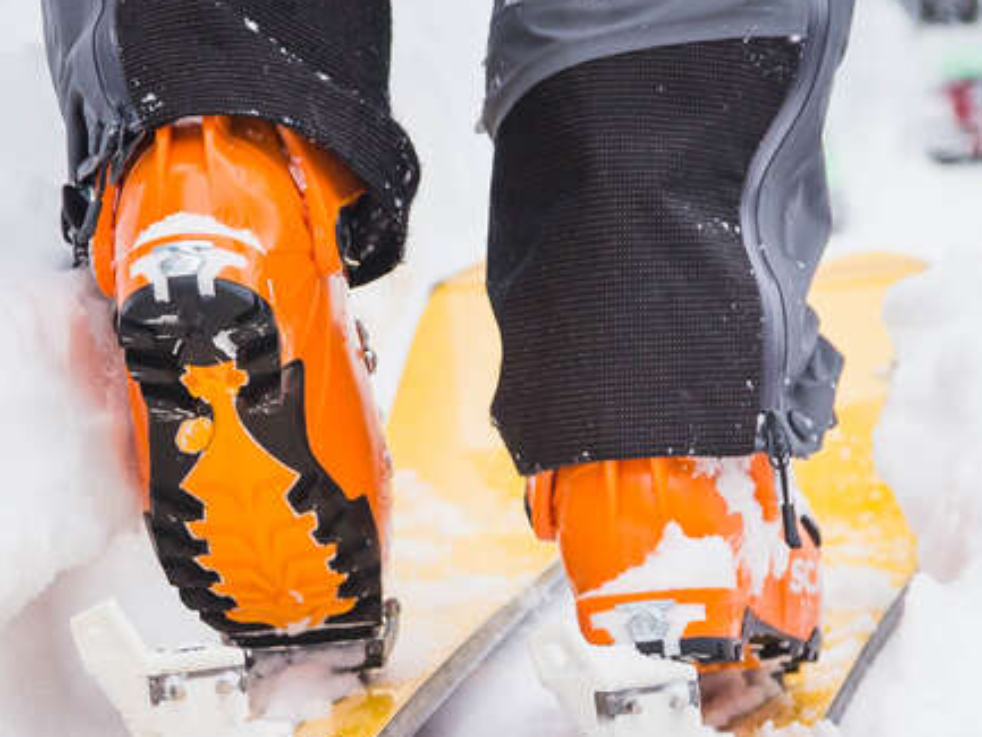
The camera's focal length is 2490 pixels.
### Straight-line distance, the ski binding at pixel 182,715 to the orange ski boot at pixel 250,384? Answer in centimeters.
The distance is about 16.0 centimeters.

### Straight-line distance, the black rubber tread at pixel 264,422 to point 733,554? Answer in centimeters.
The distance is about 23.1 centimeters.

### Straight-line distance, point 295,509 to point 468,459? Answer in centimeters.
The distance is about 55.3 centimeters.

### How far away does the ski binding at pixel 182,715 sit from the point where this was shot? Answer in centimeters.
That's 114.5 centimeters.

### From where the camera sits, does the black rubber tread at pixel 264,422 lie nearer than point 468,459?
Yep

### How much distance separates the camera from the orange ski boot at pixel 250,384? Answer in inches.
46.3 inches, roughly.

